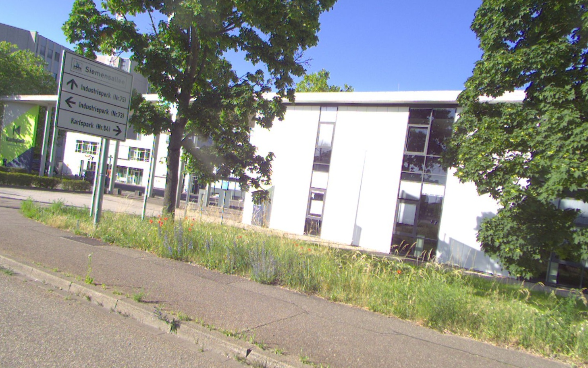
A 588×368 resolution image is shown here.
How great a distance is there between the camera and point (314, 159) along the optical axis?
24.1m

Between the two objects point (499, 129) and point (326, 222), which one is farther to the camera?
point (326, 222)

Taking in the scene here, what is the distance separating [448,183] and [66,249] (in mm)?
17316

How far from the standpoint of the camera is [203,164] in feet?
45.9

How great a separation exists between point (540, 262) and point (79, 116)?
427 inches

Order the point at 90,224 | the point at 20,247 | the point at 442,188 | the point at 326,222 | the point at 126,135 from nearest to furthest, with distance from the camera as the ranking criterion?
the point at 20,247 → the point at 126,135 → the point at 90,224 → the point at 442,188 → the point at 326,222

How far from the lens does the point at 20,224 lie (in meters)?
10.4

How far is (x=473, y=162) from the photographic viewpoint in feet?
28.6

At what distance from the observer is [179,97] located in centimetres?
1315

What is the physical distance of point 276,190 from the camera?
25.3 metres

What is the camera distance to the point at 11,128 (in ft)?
148

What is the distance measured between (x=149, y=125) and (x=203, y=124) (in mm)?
1819

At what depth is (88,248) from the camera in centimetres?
820

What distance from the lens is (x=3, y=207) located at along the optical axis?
1434 centimetres

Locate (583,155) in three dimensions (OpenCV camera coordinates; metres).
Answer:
(5.71, -0.54, 7.89)

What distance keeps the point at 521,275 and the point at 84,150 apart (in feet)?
276

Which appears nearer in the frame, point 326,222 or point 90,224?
point 90,224

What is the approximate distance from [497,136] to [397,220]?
12.9 m

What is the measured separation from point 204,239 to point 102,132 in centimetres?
434

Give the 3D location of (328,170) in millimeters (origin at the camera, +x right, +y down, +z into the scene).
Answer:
(2044, -782, 23806)

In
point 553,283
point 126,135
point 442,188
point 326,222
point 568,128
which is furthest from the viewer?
point 326,222

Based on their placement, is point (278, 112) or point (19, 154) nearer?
point (278, 112)

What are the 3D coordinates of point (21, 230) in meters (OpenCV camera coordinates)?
(-6.50, 1.07, 9.46)
